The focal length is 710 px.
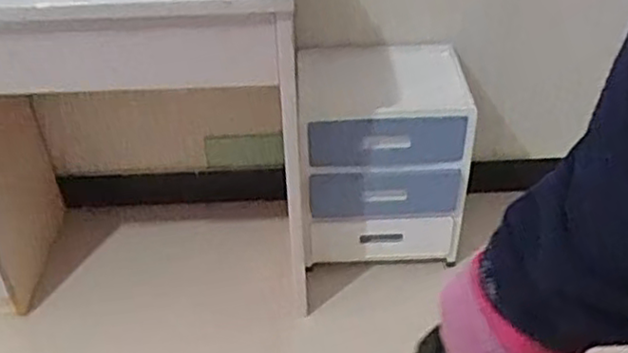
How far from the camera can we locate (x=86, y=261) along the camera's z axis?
1597mm

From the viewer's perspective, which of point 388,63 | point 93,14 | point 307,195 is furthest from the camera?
point 388,63

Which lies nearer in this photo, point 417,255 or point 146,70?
point 146,70

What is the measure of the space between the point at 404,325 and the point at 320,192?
335 millimetres

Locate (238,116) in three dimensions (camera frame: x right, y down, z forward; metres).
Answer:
(-0.164, -0.131, 1.547)

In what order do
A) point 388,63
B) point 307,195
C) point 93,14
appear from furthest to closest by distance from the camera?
point 388,63
point 307,195
point 93,14

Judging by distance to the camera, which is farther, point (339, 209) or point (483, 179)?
point (483, 179)

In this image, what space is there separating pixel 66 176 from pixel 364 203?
0.678 m

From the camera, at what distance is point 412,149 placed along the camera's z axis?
1347 mm

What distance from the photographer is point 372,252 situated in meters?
1.475

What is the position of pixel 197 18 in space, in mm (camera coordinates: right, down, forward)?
(-166, -224, 1012)

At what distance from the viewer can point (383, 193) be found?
139.5 centimetres

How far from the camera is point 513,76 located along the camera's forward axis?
1.631 metres

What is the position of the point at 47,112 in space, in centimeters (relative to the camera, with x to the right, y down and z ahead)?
(-53.1, -12.8, 141.7)

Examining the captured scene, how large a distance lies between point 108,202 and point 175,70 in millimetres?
632

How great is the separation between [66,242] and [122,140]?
0.285 metres

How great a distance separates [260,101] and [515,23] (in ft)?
1.975

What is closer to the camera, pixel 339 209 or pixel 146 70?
pixel 146 70

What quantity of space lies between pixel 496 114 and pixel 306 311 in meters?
0.635

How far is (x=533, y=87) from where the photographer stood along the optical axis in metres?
1.650

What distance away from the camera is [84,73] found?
3.533ft

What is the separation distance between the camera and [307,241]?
141.9 cm

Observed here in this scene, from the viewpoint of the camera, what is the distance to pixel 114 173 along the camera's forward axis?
5.222 feet
